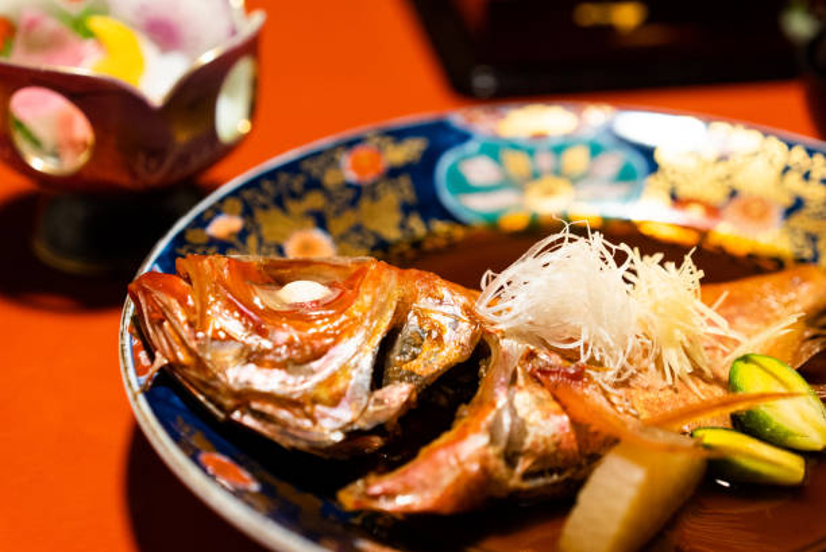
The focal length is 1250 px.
1. How far away from the viewer does the cucumber slice @ column 751, row 458 sit in cm?
29.6
2. How long is the shredded daikon radish @ column 606, row 308 in actual size in cm?
7.3
